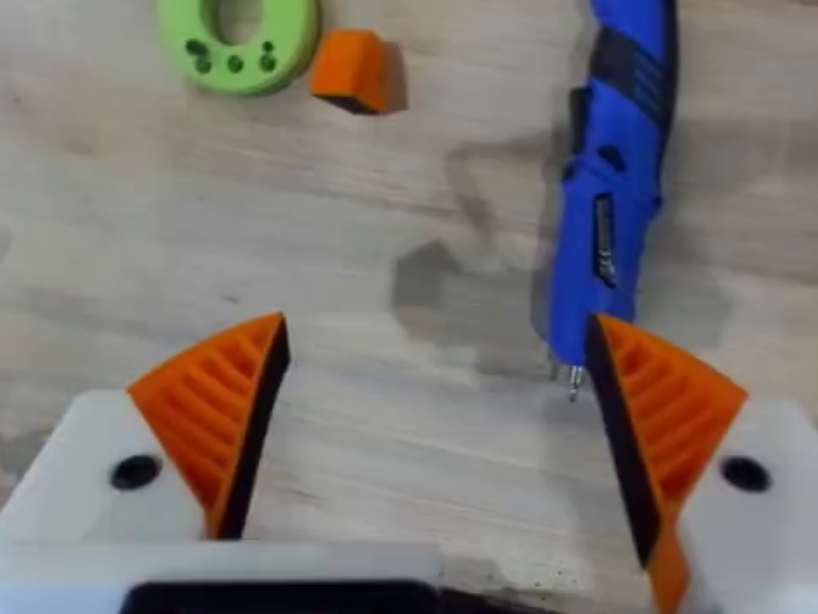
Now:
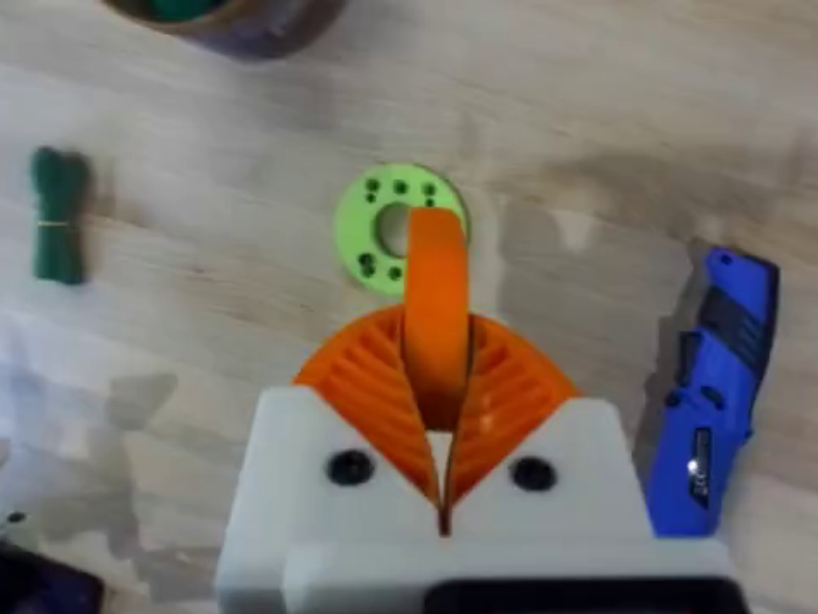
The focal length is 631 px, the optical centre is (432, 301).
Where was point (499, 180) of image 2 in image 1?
out of view
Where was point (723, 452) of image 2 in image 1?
[630, 224]
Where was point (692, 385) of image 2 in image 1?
[588, 149]
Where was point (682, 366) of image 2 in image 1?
[576, 131]
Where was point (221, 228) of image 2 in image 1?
[34, 42]
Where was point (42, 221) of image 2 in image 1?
out of view
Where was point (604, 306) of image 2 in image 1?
[487, 80]
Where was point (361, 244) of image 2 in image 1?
[190, 29]
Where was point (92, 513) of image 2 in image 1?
out of view
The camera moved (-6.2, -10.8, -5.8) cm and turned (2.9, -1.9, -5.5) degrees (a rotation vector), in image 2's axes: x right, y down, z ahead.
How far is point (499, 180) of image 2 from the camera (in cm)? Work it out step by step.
In image 1: out of view, so can't triangulate
Estimated depth: about 42.5 cm
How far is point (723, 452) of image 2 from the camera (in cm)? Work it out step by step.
In image 1: (630, 224)
Lens distortion: small
Without the rotation = (630, 224) rotated by (-2.9, 1.9, 5.5) degrees = (657, 276)
Shift in y = 276 - 452 = -176 px
Pixels from centre = 276 - 301 = -25 px
Depth = (focal length * move down - pixels from centre * move ahead) / shift = (631 * (-10.8) - (-25) * (-5.8)) / (-176) = (-6814.8 - 145) / (-176) = -6959.8 / (-176) = 39.5 cm
